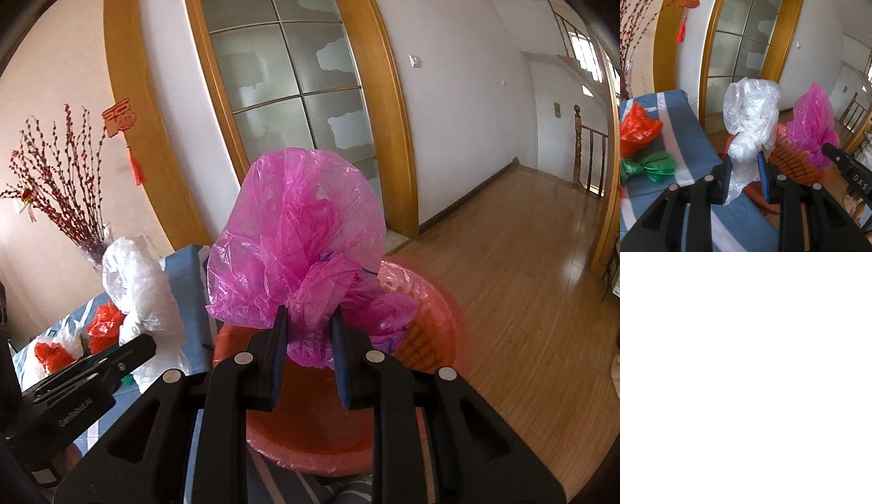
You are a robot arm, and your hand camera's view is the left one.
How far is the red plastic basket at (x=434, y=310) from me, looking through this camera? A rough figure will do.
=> 25 centimetres
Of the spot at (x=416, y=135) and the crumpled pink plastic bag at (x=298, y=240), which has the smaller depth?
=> the crumpled pink plastic bag at (x=298, y=240)
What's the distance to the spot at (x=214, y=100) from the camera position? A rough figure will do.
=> 71 centimetres
